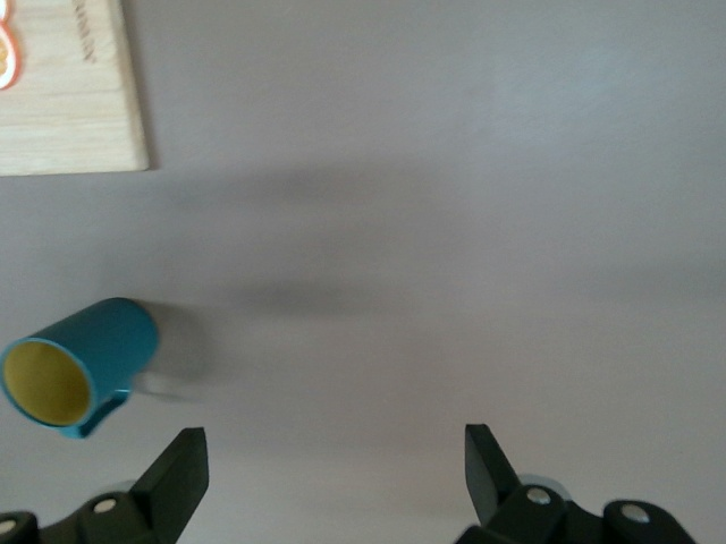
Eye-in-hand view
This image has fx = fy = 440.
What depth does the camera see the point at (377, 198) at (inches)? 14.2 in
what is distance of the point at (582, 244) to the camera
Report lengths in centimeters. 34.9 cm
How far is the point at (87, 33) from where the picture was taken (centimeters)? 34.2 cm
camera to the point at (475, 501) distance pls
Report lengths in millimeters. 136 mm
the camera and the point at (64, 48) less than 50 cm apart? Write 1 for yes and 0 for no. 1
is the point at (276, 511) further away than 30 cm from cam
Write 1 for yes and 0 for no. 1
